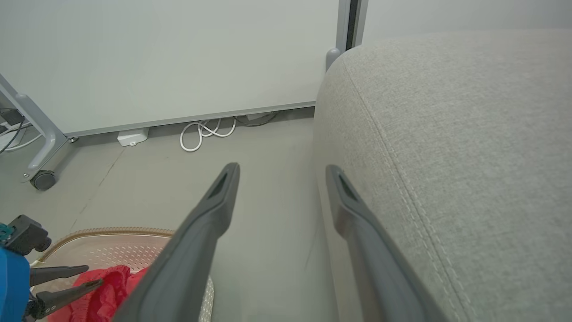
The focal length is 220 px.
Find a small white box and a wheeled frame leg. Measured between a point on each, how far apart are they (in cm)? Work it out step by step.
Small white box: pixel (130, 137), depth ≈ 76.1 cm
Wheeled frame leg: pixel (48, 132), depth ≈ 69.4 cm
Gap in the image plane ≈ 24.6 cm
Depth gap = 76.1 − 69.4 = 6.7 cm
Total distance = √(gap in the image plane² + depth gap²) = √(24.6² + 6.7²) = 25.5 cm
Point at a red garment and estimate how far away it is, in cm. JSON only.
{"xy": [94, 309], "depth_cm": 30.7}
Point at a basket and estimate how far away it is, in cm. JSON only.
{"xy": [102, 247], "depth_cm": 38.2}
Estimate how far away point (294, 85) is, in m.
0.681
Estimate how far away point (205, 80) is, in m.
0.642
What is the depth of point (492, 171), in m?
0.142
